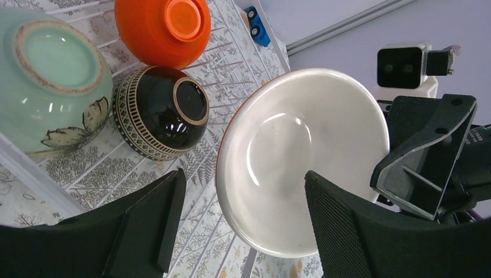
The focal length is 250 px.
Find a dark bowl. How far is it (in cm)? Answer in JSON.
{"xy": [161, 106], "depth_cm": 24.5}
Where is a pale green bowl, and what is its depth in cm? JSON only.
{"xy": [55, 72], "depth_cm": 16.6}
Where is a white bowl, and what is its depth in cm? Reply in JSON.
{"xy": [307, 125], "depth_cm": 17.3}
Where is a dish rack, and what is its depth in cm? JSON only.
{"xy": [227, 75], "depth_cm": 49.9}
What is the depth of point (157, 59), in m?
0.28
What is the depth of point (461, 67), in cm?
61.9
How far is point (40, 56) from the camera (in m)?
0.16
